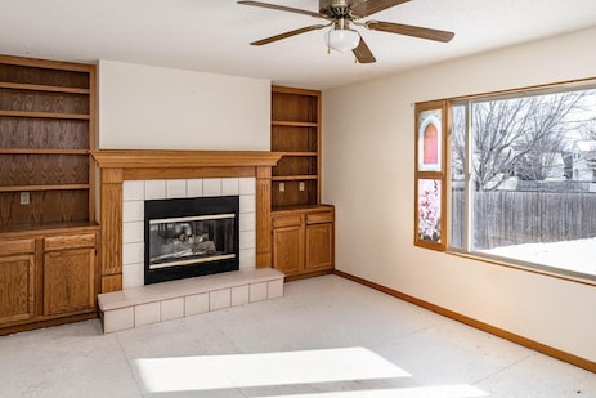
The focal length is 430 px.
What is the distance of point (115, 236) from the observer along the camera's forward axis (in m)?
4.47

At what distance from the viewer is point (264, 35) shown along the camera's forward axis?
341 cm

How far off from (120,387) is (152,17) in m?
2.54

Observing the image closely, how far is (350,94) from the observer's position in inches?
215

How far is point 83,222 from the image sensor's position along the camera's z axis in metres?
4.67

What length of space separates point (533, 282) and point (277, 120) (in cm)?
385

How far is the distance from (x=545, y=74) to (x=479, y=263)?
1.74 metres

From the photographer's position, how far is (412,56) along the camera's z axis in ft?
12.6

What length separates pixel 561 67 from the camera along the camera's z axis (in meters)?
3.11

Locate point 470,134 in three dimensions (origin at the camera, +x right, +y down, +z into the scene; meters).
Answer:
(1.66, -0.62, 3.96)

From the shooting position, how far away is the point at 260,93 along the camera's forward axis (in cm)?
530

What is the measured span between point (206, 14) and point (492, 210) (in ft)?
9.56

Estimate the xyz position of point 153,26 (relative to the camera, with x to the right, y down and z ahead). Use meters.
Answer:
(-1.05, -1.28, 3.26)

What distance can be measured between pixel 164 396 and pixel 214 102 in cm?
315

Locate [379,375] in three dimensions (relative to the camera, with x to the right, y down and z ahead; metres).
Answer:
(0.59, 1.27, 3.07)

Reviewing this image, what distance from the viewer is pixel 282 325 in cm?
413

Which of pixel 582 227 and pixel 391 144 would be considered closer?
pixel 582 227

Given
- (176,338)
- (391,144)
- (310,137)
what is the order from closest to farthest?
1. (176,338)
2. (391,144)
3. (310,137)

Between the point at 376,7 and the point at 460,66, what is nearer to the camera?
the point at 376,7

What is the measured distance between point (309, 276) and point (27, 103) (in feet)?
12.1

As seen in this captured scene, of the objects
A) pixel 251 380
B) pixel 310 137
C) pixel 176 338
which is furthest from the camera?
pixel 310 137

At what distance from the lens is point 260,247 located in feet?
17.4
